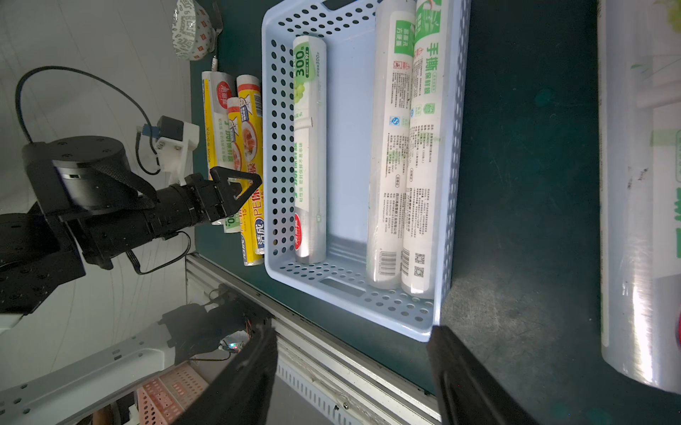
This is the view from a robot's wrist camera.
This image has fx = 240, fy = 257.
**need width of the white roll @ (x=308, y=46)
Measure in inches. Use a full sentence.**
For the white roll @ (x=308, y=46), the width is 1.8 inches.

**What's the distance to the light blue basket from the camera position? Measure in inches. Use a full sentence.**
From the lens, the light blue basket is about 12.6 inches away.

**Estimate how far from the lens the white roll @ (x=308, y=46) is. Measure in inches. Use a full sentence.**
In camera coordinates, the white roll @ (x=308, y=46) has a depth of 12.9 inches.

